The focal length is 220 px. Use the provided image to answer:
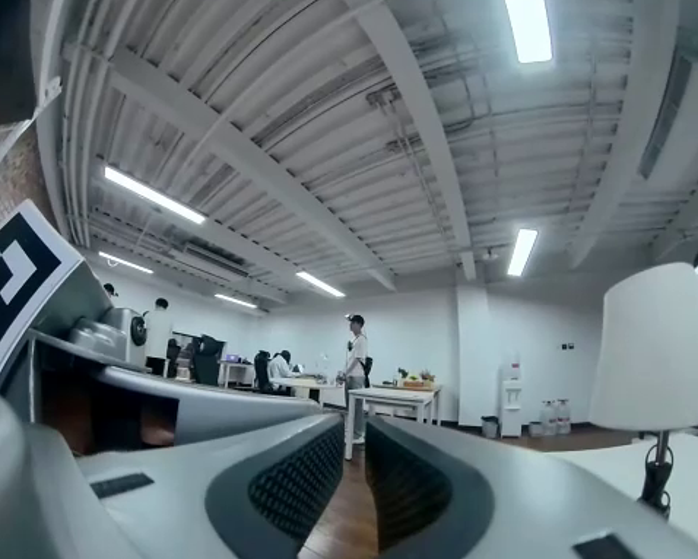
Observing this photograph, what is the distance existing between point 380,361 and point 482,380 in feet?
6.011

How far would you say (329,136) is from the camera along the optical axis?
1.810 metres

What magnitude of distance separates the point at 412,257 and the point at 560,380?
3.046 meters

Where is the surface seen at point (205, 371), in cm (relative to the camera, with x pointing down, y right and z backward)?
(69.8, -114.6, -147.8)

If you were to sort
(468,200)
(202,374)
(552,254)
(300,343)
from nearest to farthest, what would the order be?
(202,374) → (468,200) → (552,254) → (300,343)

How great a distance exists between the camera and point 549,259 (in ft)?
9.386

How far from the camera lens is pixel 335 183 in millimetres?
2325

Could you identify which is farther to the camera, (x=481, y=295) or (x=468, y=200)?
(x=481, y=295)

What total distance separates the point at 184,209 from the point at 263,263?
1.854 metres

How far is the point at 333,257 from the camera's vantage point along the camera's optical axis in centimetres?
390.9

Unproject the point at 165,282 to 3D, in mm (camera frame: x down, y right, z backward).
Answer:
(-26, -4028, -4097)

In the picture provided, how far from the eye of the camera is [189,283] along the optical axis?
4.493m

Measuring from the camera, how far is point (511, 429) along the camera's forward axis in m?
2.120

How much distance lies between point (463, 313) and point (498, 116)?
110.32 inches

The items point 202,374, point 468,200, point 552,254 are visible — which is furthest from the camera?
point 552,254

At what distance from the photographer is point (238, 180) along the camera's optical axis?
2317 mm

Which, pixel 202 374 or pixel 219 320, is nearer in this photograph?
pixel 202 374

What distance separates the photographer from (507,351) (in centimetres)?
279.2

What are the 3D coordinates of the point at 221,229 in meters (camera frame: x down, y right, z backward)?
(-0.777, -1.925, -3.087)

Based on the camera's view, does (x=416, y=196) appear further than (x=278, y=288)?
No

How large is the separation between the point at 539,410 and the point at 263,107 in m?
4.844

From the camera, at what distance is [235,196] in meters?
2.560

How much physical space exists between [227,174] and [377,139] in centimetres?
166.3
